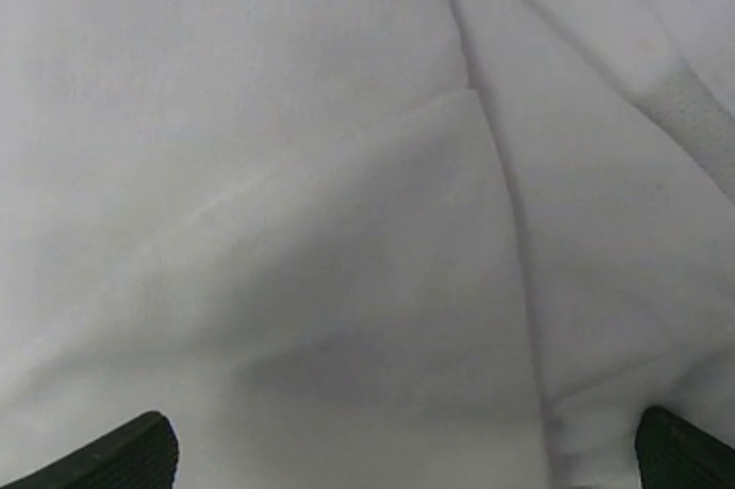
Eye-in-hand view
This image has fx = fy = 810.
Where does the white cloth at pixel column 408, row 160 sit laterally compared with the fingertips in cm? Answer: right 0.2
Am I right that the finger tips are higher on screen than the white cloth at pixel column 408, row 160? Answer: no
